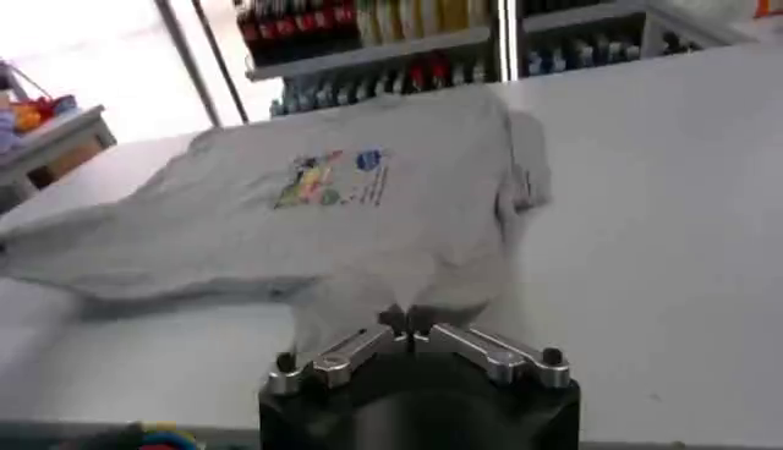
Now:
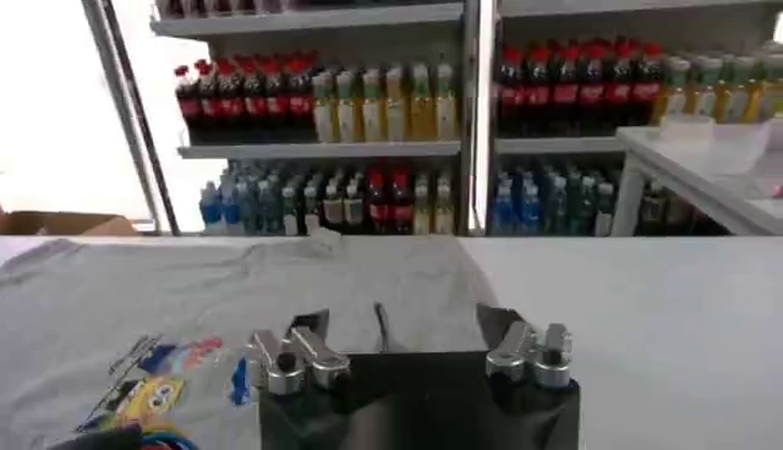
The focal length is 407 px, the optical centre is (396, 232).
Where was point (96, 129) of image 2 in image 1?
[162, 72]
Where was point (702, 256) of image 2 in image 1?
[667, 69]
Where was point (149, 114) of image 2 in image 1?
[205, 50]
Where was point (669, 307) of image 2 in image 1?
[629, 99]
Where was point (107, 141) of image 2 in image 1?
[174, 82]
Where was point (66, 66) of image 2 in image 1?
[128, 17]
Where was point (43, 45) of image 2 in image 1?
[105, 0]
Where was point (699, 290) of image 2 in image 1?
[654, 88]
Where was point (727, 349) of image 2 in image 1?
[658, 113]
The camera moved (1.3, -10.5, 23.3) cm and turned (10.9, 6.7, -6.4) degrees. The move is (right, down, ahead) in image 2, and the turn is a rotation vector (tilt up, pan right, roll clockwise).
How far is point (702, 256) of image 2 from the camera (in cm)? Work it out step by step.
In image 1: (667, 69)
Lens distortion: small
Corrected for the turn = (667, 69) rotated by (-10.9, -6.7, 6.4) degrees = (603, 186)
Shift in x = 603 - 702 = -99 px
Pixels from centre = 603 - 396 = 207 px
Depth = (focal length * move right - pixels from centre * move ahead) / shift = (407 * 1.3 - 207 * 23.3) / (-99) = (529.1 - 4823.1) / (-99) = -4294 / (-99) = 43.4 cm
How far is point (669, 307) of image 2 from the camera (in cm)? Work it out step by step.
In image 1: (629, 99)
Lens distortion: small
Corrected for the turn = (629, 99) rotated by (-10.9, -6.7, 6.4) degrees = (571, 207)
Shift in y = 207 - 307 = -100 px
Pixels from centre = 207 - 232 = -25 px
Depth = (focal length * move down - pixels from centre * move ahead) / shift = (407 * (-10.5) - (-25) * 23.3) / (-100) = (-4273.5 - (-582.5)) / (-100) = -3691 / (-100) = 36.9 cm
